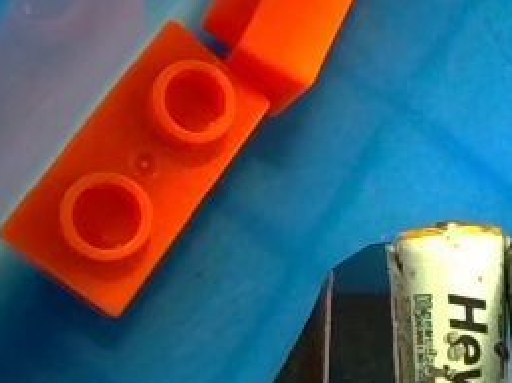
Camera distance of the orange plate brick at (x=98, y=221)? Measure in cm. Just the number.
9

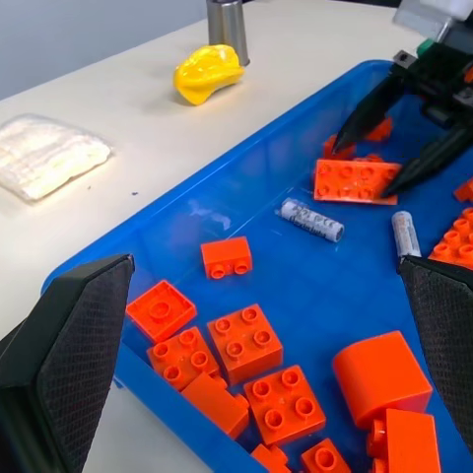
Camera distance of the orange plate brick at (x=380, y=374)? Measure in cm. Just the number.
17

